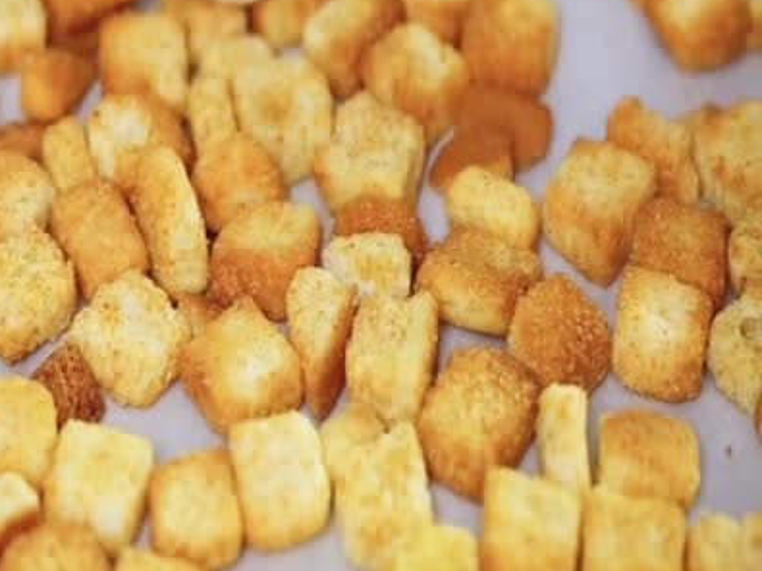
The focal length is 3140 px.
how wide would u say the toasted bread cube near <477, 417> is
Answer: 0.017 m
